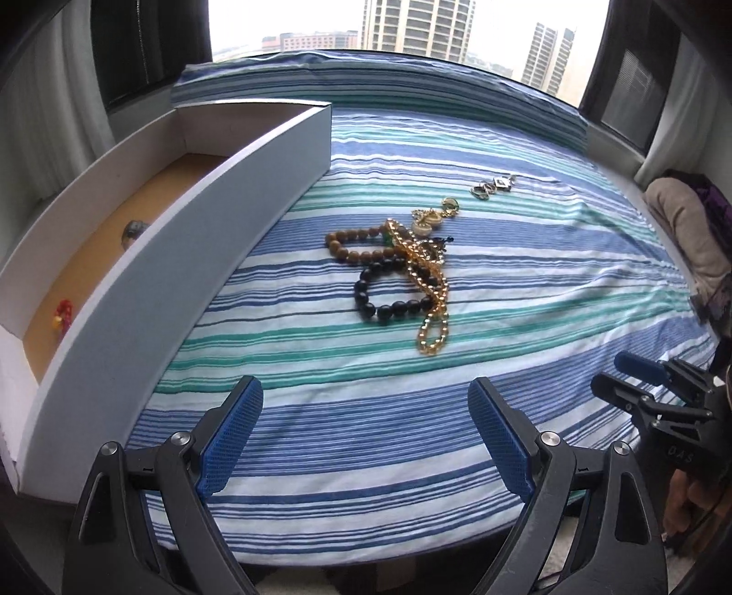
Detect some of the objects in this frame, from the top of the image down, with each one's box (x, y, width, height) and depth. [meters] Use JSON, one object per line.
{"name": "gold bead necklace", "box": [385, 218, 64, 138], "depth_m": 0.280}
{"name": "brown wooden bead bracelet", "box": [325, 225, 81, 40], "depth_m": 0.272}
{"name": "black bead bracelet", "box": [354, 257, 83, 66], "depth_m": 0.238}

